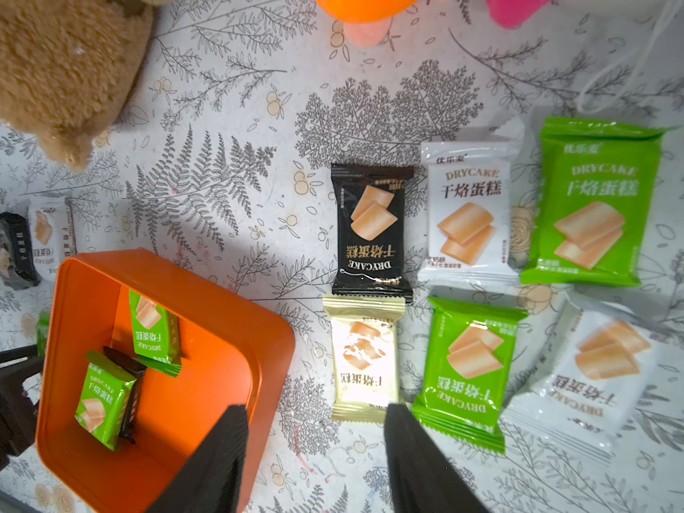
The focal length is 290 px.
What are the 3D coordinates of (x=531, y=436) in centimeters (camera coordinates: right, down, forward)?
(11.7, 10.5, 19.1)

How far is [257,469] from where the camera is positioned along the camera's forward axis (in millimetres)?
238

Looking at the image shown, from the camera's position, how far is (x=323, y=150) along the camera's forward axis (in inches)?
8.08

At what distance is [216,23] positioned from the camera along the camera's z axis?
21.6cm

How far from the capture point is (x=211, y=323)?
17.6 cm

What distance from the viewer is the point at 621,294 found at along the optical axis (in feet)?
0.57

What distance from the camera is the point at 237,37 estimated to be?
21.3 centimetres

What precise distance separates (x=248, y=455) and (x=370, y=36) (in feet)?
0.91

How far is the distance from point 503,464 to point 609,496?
54mm

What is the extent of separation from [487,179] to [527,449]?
159mm

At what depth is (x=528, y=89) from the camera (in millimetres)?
175

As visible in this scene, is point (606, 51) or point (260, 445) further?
point (260, 445)

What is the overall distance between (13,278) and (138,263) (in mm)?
207

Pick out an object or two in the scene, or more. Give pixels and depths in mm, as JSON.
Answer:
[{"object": "cream packet", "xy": [362, 360], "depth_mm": 193}]

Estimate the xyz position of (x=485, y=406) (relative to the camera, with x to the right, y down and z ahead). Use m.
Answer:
(0.084, 0.083, 0.180)

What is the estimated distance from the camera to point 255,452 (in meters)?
0.21

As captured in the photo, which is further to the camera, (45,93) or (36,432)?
(36,432)

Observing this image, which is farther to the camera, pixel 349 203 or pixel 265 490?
pixel 265 490
